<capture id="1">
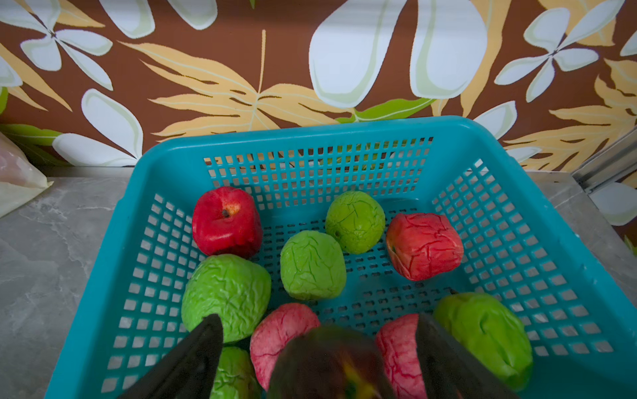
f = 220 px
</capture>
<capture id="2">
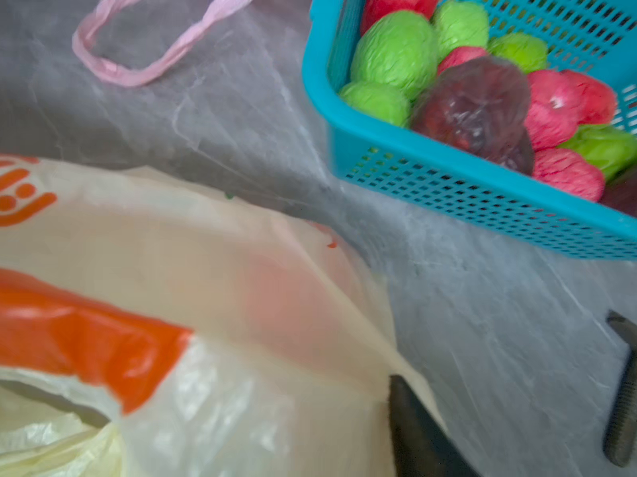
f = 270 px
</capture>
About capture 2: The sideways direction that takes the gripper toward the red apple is right.
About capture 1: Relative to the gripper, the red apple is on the right.
